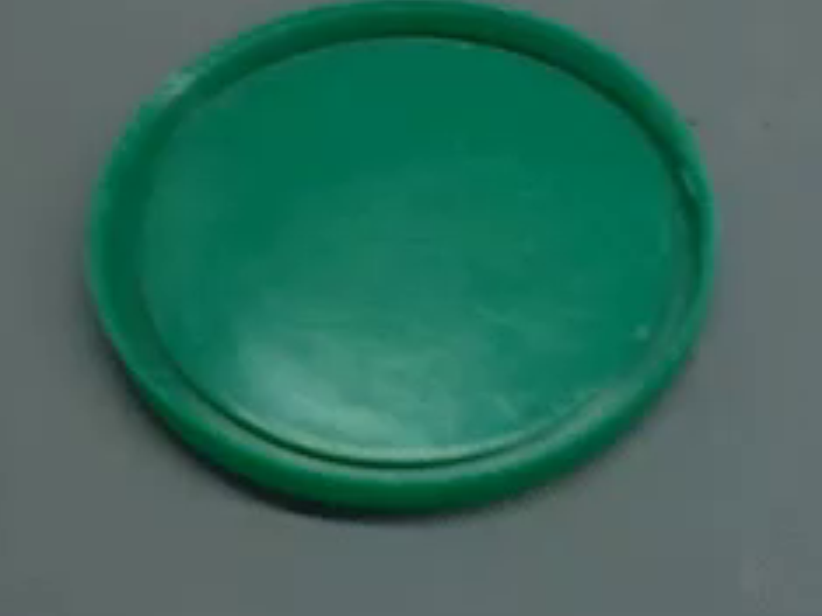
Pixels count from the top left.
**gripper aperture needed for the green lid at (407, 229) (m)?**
0.087 meters

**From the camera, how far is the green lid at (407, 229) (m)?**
0.303 meters

